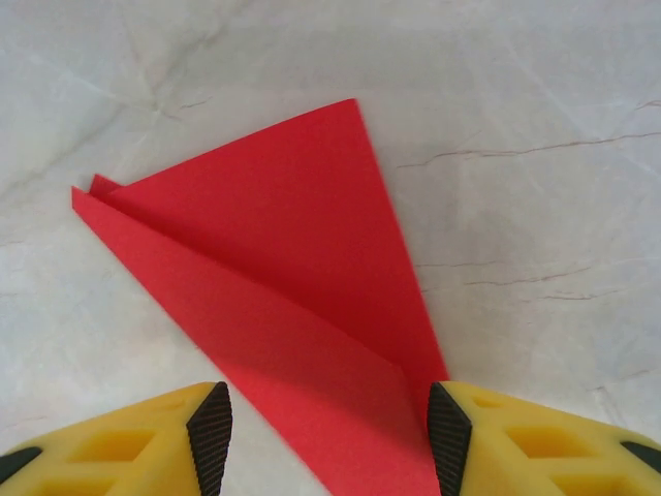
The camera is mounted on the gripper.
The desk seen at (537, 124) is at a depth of 9.3 centimeters.
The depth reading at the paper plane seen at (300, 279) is 10.7 centimeters.
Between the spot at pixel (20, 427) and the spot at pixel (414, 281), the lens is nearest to the spot at pixel (414, 281).
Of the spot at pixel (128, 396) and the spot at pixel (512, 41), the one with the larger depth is the spot at pixel (128, 396).
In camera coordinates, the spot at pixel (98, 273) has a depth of 11.8 centimeters.
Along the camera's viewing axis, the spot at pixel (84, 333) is 12.2 centimeters out.
